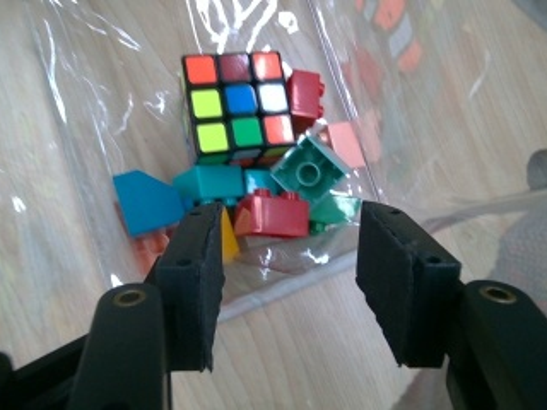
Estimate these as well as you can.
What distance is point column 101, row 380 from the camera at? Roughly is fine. 2 in
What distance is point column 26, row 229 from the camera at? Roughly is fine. 8 in
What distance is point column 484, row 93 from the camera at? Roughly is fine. 12 in
